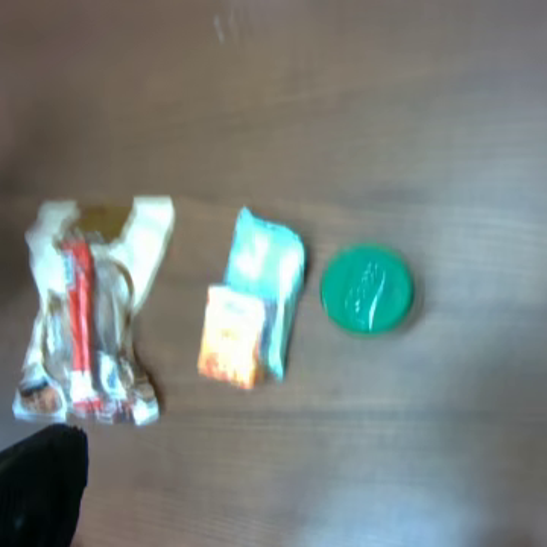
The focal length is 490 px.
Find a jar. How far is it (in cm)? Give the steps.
Location: (366, 289)
Endpoints: (321, 288), (414, 288)
Size in the image = 414 − 321 = 93 px
True size ≈ 6.4 cm
Depth = focal length × true size / size in the image = 490 × 6.4 / 93 = 33.7 cm
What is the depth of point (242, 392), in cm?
45.0
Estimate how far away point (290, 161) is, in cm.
44.7
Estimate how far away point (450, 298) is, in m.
0.400
